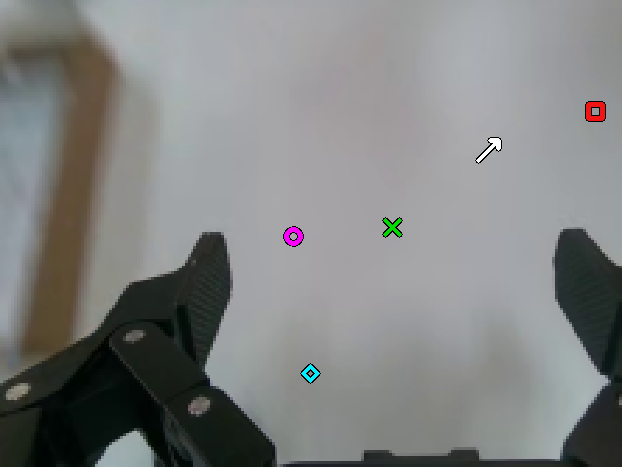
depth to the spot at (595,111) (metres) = 0.511
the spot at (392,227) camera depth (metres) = 0.524
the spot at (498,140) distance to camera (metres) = 0.526
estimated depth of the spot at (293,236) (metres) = 0.545
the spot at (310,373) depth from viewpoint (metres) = 0.497
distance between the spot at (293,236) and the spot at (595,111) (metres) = 0.345
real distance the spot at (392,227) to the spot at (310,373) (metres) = 0.166
